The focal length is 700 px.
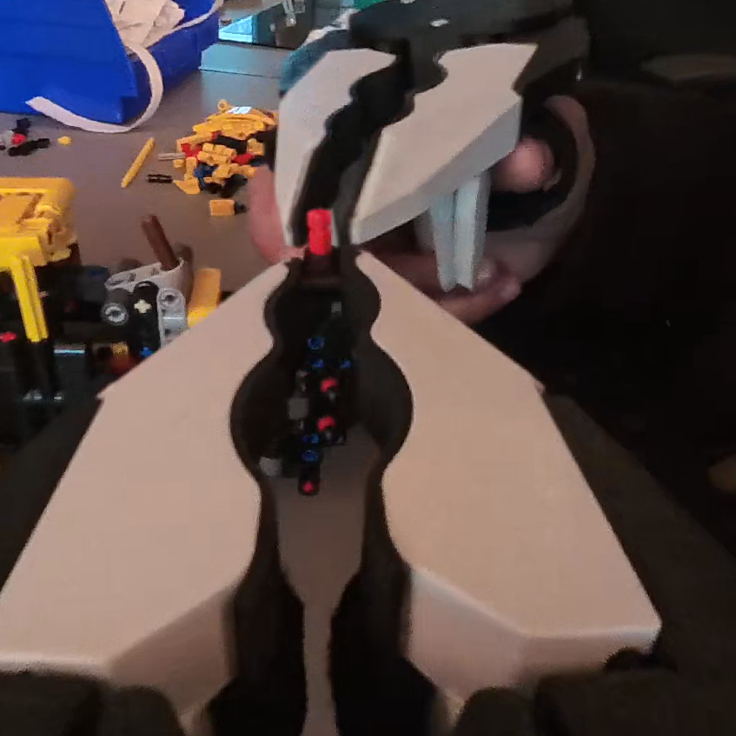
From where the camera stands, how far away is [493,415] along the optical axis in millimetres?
94

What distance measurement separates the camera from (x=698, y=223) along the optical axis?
1.082 ft

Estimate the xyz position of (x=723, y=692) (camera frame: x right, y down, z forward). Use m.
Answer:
(0.031, 0.028, 0.065)

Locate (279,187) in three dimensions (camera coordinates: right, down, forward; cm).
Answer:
(-2.1, -4.2, 15.8)

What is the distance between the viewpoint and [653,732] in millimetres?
62

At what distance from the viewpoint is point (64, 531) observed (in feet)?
0.25

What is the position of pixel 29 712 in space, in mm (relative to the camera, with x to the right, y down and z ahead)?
(-29, 29, 60)

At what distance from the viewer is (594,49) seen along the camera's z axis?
128.3 cm

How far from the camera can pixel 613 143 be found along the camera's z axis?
0.31m

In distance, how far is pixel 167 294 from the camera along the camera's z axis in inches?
7.60

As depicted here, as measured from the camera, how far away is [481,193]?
18.9 cm

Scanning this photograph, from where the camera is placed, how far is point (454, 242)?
0.627ft
